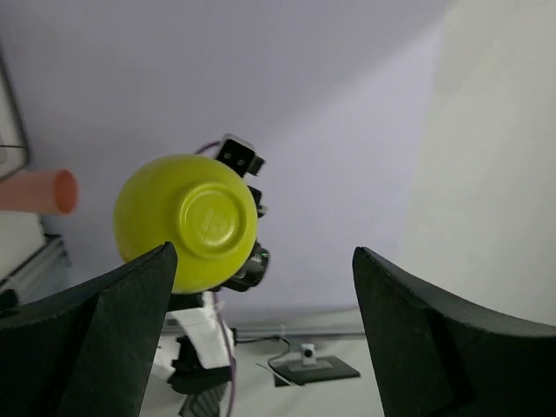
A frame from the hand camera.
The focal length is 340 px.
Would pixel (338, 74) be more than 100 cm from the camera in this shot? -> nope
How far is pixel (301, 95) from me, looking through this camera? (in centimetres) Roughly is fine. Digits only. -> 71
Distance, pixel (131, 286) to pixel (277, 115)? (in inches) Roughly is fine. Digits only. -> 26
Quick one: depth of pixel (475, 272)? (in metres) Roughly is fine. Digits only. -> 1.00
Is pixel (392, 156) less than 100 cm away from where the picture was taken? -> yep
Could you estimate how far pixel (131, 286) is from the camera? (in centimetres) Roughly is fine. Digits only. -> 10
